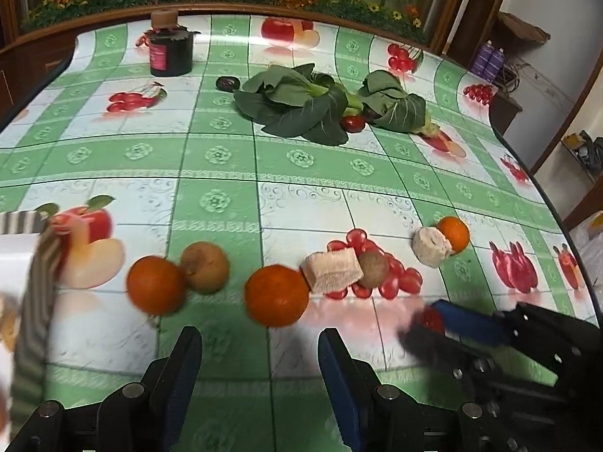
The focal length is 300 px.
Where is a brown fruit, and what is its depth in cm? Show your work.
Location: (204, 264)
Edge pixels: (195, 242), (216, 291)
Apparent size = √((216 − 195)² + (291 − 242)²) = 53 px
Physical size ≈ 2.8 cm
Distance from the camera = focal length × physical size / apparent size = 300 × 2.8 / 53 = 15.8 cm
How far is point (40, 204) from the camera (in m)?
0.181
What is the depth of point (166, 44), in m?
0.270
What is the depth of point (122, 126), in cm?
24.0
